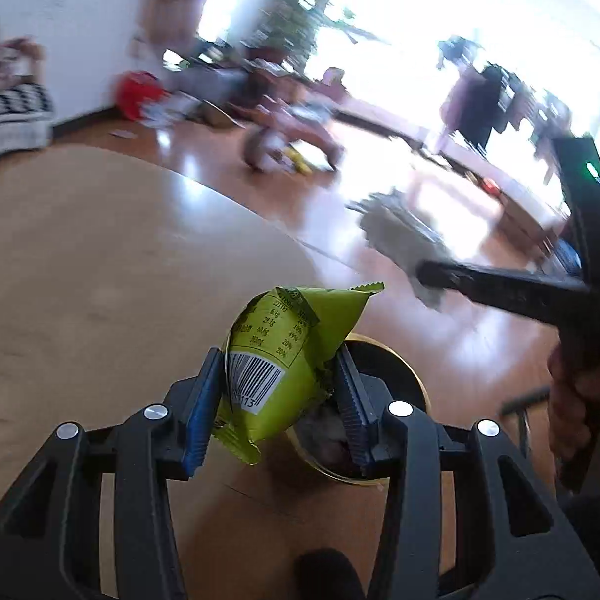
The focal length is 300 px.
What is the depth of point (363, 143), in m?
2.338
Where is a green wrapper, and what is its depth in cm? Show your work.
Position in the image: (285, 337)
Opposite edges: (230, 331), (328, 380)
Size in pixels = sqrt((328 - 230)^2 + (380 - 331)^2) = 110 px
Real size ≈ 4.3 cm
Depth = focal length * real size / size in pixels = 300 * 4.3 / 110 = 11.7 cm
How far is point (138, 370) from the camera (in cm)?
18.3
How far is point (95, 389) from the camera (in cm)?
16.4
